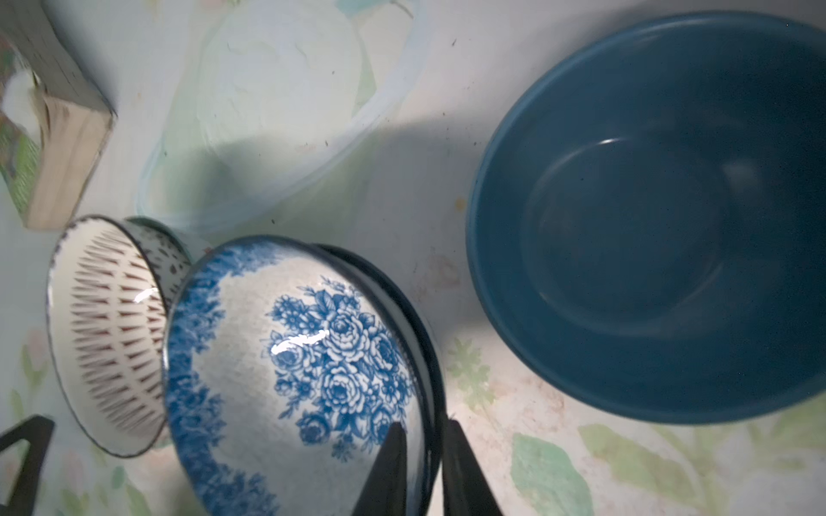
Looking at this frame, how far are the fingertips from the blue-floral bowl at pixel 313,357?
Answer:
Around 67 mm, I'd say.
